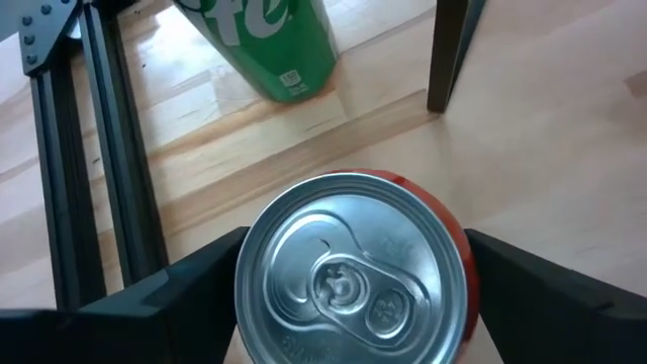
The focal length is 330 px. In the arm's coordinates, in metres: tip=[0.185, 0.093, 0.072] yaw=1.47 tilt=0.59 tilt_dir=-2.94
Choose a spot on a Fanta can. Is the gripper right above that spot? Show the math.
Fanta can: at (353, 278)
Going straight down, the gripper lands at: (356, 242)
Gap right in the picture ≈ 0.003 m
Gap up in the picture ≈ -0.010 m
Picture right, in the arm's axes = (cos(yaw), sin(yaw)) = (cos(1.47), sin(1.47)) = (0.101, 0.995)
Picture up, in the arm's axes = (-sin(yaw), cos(yaw)) = (-0.995, 0.101)
Move = gap right × picture right + gap up × picture up = 0.003 × (0.101, 0.995) + (-0.010) × (-0.995, 0.101) = (0.010, 0.002) m
Target = tip + move = (0.185, 0.093) + (0.010, 0.002) = (0.195, 0.095) m
Length of the move = √(0.010² + 0.002²) = 0.010 m
Lined up (within 0.02 m)? 0.010 < 0.02, so yes
